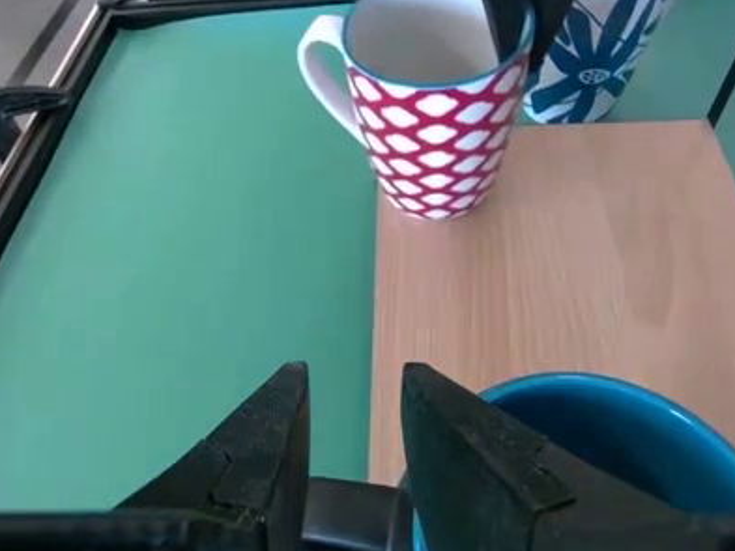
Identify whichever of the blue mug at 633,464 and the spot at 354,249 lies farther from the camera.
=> I think the spot at 354,249.
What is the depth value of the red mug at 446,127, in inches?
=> Estimated at 10.9 in.
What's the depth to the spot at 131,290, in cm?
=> The spot at 131,290 sits about 37.6 cm away.
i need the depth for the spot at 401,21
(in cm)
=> Looks like 30.1 cm.
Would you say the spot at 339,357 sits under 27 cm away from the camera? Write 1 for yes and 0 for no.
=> 0
